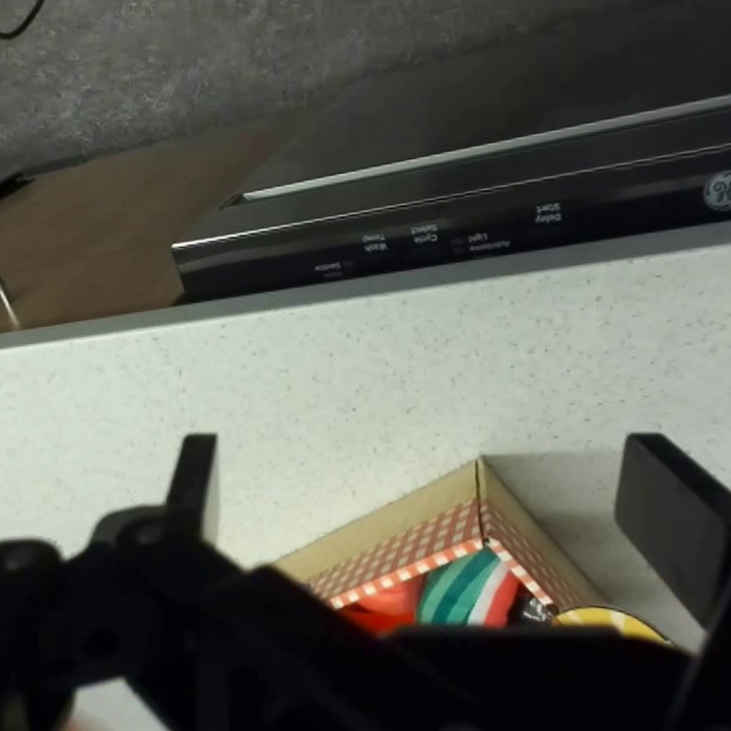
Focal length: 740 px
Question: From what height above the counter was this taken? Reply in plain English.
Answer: The lens's height over the counter is 37 centimetres.

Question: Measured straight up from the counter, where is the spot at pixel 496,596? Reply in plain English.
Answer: The spot at pixel 496,596 is 6 centimetres above the counter.

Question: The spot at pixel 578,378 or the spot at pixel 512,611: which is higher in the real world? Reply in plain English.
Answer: The one that's higher is the spot at pixel 512,611.

